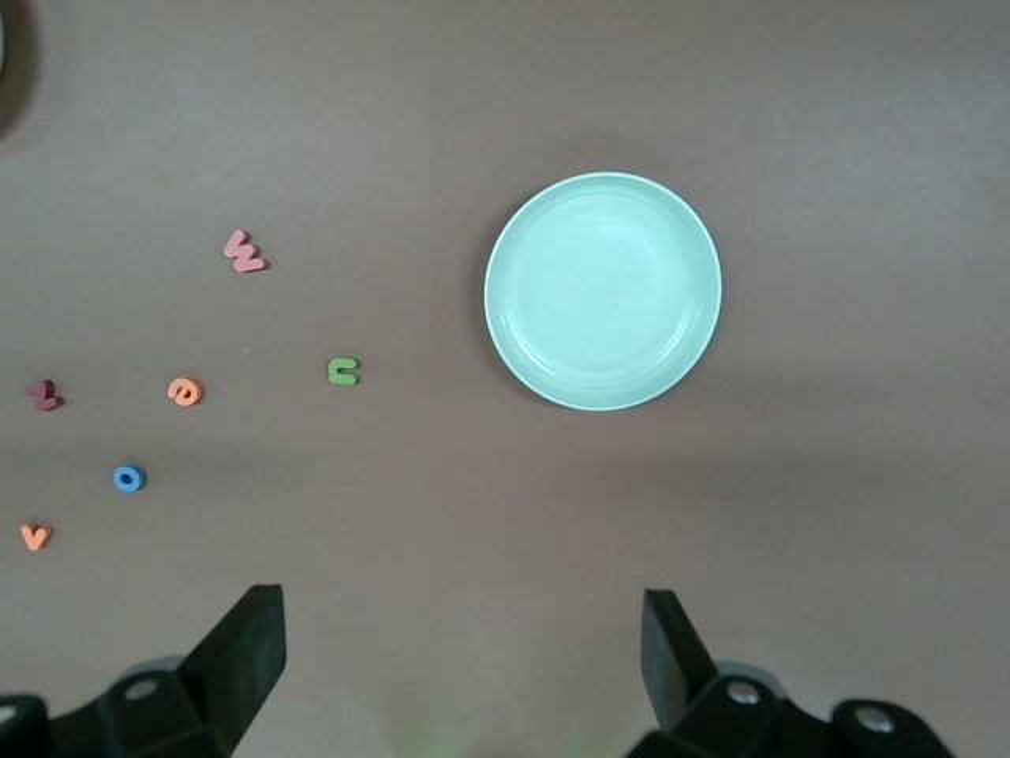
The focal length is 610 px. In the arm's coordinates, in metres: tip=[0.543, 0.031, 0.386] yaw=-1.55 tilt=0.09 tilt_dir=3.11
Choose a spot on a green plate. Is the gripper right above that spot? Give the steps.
Green plate: at (602, 289)
Where the gripper would land: (494, 358)
Offset right in the picture ≈ 0.093 m
Offset up in the picture ≈ 0.060 m
Picture right, in the arm's axes = (cos(yaw), sin(yaw)) = (cos(-1.55), sin(-1.55)) = (0.021, -1.000)
Picture up, in the arm's axes = (-sin(yaw), cos(yaw)) = (1.000, 0.021)
Move = offset right * picture right + offset up * picture up = 0.093 * (0.021, -1.000) + 0.060 * (1.000, 0.021) = (0.062, -0.092) m
Goal = tip + move = (0.543, 0.031) + (0.062, -0.092) = (0.605, -0.061) m
Distance to move = sqrt(0.062^2 + (-0.092)^2) = 0.111 m
Lined up (within 0.02 m)? 0.111 >= 0.02, so no
